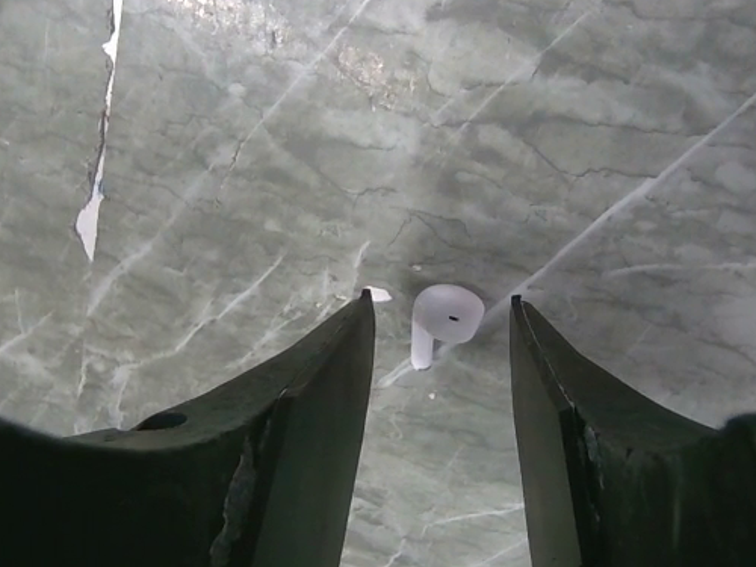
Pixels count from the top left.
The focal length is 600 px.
TCP advance needed to reach the white earbud at 446,312 - 0.01 metres
